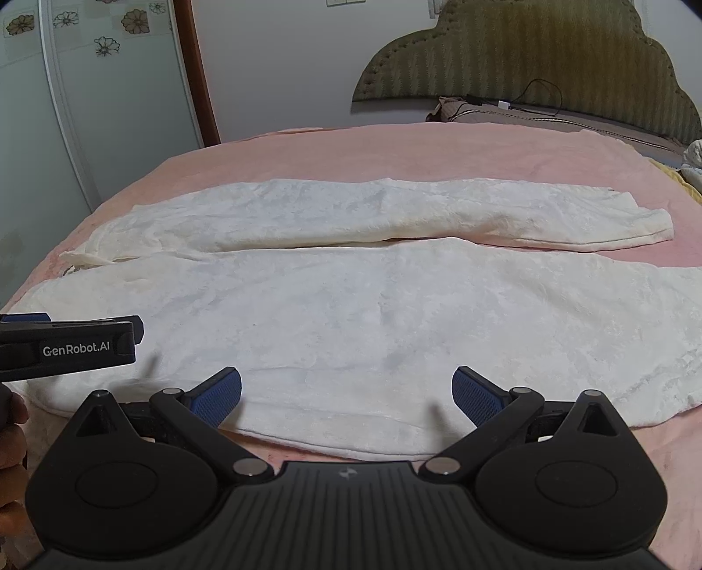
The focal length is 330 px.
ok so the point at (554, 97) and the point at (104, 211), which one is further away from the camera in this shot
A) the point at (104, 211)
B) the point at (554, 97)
B

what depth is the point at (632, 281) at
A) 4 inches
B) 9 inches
B

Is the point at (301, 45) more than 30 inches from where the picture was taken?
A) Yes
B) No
A

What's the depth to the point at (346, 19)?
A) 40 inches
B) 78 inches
A

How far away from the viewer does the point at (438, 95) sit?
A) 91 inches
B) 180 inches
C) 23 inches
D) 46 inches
D

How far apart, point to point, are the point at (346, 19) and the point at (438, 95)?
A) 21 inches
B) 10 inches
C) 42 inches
A

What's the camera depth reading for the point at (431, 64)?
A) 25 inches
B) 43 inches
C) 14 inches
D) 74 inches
B

